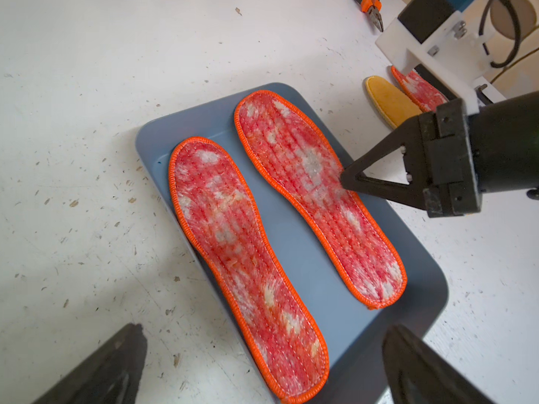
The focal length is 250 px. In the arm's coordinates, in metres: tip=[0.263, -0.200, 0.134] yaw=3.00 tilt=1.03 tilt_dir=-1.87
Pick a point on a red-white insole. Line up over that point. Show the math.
Red-white insole: pixel (293, 156)
Where the gripper would land: (227, 345)
Offset right in the image ≈ 0.056 m
Offset up in the image ≈ 0.168 m
Image right, in the arm's axes = (cos(yaw), sin(yaw)) = (cos(3.00), sin(3.00)) = (-0.990, 0.141)
Image up, in the arm's axes = (-sin(yaw), cos(yaw)) = (-0.141, -0.990)
Move = offset right * image right + offset up * image up = 0.056 * (-0.990, 0.141) + 0.168 * (-0.141, -0.990) = (-0.079, -0.158) m
New position = tip + move = (0.263, -0.200) + (-0.079, -0.158) = (0.184, -0.358) m
Length of the move = sqrt((-0.079)^2 + (-0.158)^2) = 0.177 m
Lined up to begin with (within 0.02 m)? 0.177 >= 0.02, so no
